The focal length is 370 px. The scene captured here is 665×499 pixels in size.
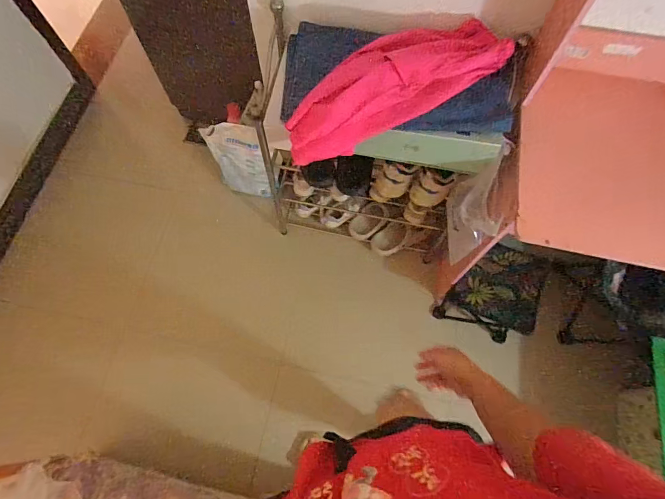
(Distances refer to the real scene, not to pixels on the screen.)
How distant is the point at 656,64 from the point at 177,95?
4.775 feet

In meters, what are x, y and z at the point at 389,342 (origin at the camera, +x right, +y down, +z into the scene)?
(0.221, 0.360, 1.441)

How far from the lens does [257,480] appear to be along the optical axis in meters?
1.150

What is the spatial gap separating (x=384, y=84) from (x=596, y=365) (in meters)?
1.076

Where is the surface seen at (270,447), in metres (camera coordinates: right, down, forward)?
(-0.210, 0.660, 1.223)

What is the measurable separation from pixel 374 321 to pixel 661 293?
2.858 feet

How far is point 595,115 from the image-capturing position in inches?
43.16

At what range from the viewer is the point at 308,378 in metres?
1.431

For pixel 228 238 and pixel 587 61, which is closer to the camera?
pixel 587 61

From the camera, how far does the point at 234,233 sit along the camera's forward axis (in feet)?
5.494

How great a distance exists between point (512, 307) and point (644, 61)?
728mm

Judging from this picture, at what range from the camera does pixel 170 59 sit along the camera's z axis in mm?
1297

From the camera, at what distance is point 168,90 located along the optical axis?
1.426 meters

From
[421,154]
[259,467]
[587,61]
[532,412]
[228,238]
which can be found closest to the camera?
[421,154]

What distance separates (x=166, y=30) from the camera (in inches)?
47.65

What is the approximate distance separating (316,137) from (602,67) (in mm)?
842

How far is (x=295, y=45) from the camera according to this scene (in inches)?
32.28

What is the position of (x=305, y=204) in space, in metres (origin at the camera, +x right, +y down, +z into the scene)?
(-0.103, -0.169, 1.395)

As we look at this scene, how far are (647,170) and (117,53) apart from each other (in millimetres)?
2131

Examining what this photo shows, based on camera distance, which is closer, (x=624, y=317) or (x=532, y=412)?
(x=624, y=317)

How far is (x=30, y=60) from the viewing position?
1358 millimetres

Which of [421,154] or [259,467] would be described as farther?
[259,467]

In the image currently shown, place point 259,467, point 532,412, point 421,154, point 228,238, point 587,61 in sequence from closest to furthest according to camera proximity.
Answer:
1. point 421,154
2. point 587,61
3. point 259,467
4. point 532,412
5. point 228,238
